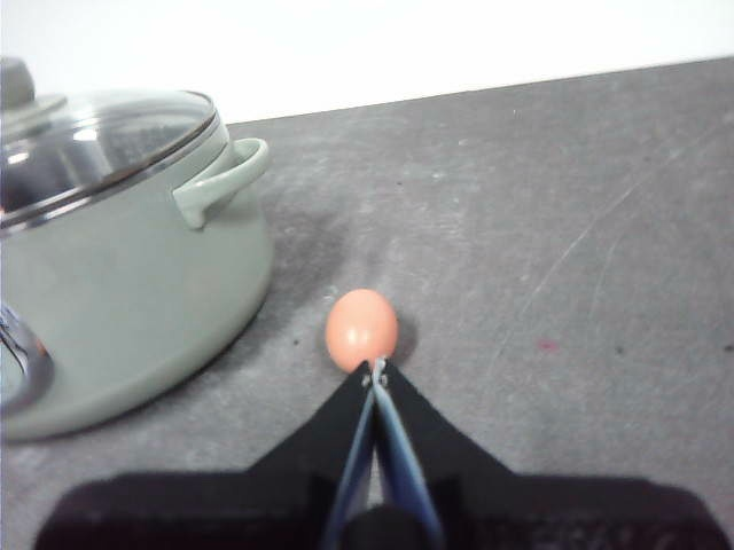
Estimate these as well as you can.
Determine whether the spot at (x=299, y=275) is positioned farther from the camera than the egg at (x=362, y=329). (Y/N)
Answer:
Y.
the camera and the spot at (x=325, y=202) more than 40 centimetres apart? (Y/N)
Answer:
Y.
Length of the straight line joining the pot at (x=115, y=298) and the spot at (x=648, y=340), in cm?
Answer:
Around 28.4 centimetres.
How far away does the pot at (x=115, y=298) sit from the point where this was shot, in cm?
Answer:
I'd say 26.3 centimetres.
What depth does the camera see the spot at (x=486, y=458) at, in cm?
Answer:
About 8.5 centimetres.
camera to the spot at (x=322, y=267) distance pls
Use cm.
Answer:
Maybe 41.9 centimetres.
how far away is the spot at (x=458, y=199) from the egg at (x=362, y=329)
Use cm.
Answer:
~22.2 centimetres
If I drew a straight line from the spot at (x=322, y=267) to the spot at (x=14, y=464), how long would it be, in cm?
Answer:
Around 23.6 centimetres, point to point.
